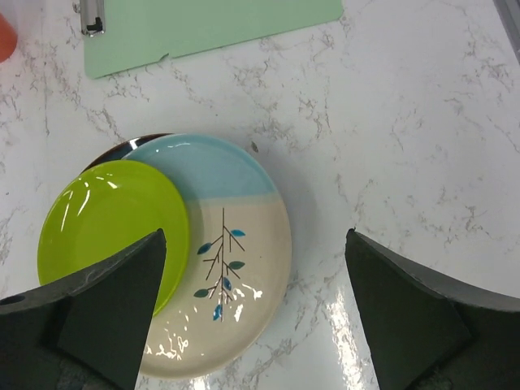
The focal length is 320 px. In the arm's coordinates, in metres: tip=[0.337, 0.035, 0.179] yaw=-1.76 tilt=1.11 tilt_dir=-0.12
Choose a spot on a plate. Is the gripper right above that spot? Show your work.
Plate: at (230, 292)
Where the gripper would land: (274, 254)
Error right in the picture ≈ -0.037 m
Error up in the picture ≈ -0.030 m
Picture right, in the arm's axes = (cos(yaw), sin(yaw)) = (cos(-1.76), sin(-1.76)) = (-0.188, -0.982)
Picture up, in the arm's axes = (-sin(yaw), cos(yaw)) = (0.982, -0.188)
Move = error right * picture right + error up * picture up = -0.037 * (-0.188, -0.982) + (-0.030) * (0.982, -0.188) = (-0.023, 0.042) m
New position = tip + move = (0.337, 0.035) + (-0.023, 0.042) = (0.314, 0.077) m
Distance to move = sqrt((-0.023)^2 + 0.042^2) = 0.048 m
Lined up (within 0.02 m)? 0.048 >= 0.02, so no
